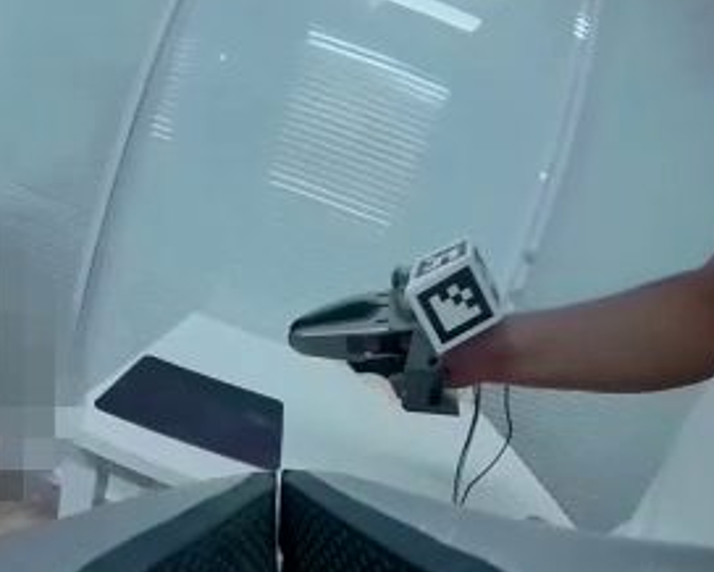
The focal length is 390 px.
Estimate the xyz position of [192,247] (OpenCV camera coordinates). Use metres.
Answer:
(-0.438, -0.102, 1.001)

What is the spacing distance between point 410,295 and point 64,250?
1070 millimetres

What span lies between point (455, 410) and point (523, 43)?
43.26 inches

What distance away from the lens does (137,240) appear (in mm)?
975

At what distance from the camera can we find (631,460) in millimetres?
1261

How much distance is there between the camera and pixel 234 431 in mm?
563

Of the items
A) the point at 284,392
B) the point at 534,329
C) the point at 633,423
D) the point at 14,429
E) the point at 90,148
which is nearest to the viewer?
the point at 534,329

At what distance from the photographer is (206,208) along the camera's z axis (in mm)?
987

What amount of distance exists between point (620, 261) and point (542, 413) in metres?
0.52

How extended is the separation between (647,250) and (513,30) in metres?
0.78

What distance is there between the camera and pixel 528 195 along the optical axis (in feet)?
3.58

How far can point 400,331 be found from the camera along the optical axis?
35.7 centimetres

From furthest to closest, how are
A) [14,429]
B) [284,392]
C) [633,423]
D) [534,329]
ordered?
[633,423]
[14,429]
[284,392]
[534,329]

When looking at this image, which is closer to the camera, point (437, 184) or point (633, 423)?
point (437, 184)

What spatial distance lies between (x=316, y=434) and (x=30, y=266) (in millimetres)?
986

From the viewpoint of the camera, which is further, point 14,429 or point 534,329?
point 14,429

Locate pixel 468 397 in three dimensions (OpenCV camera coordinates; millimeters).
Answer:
(329, 324, 1151)

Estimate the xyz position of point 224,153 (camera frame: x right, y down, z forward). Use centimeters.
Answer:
(-34.1, -35.1, 96.8)

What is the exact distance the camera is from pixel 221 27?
2.971 feet

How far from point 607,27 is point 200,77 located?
4.079ft

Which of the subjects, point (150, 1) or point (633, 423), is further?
point (633, 423)

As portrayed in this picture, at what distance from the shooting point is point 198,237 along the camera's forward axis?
1.00 m

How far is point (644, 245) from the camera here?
1158 mm
